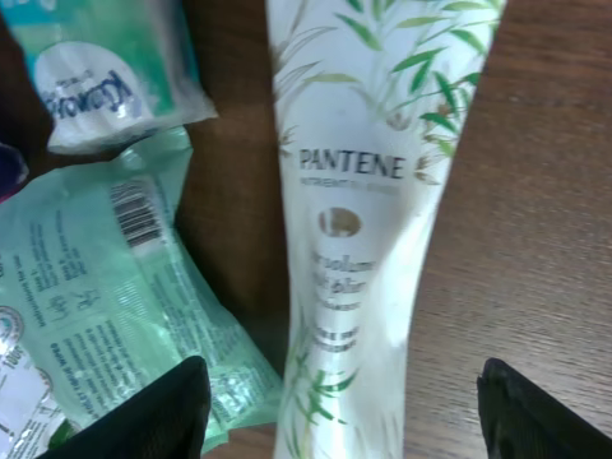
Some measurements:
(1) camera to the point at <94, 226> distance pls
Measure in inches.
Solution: roughly 5.3 inches
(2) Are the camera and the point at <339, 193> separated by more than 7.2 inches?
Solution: no
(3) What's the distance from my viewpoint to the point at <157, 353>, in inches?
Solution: roughly 5.5 inches
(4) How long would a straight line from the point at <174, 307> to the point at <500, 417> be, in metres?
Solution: roughly 0.103 metres
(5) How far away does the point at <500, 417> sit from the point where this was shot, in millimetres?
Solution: roughly 80 millimetres
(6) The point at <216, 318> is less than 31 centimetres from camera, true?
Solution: yes
